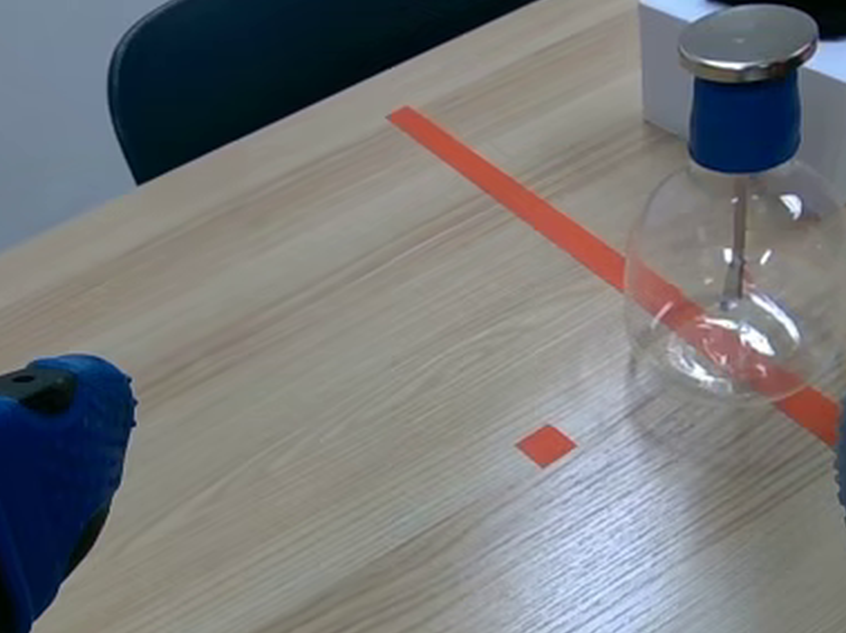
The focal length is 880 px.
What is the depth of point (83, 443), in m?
0.105
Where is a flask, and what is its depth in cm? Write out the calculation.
Pixel: (737, 256)
Opposite edges: (739, 7), (739, 401)
Size in the image = 401 - 7 = 394 px
Real size ≈ 15.8 cm
Distance = focal length × real size / size in the image = 880 × 15.8 / 394 = 35.3 cm
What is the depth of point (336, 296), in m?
0.503
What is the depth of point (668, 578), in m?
0.341
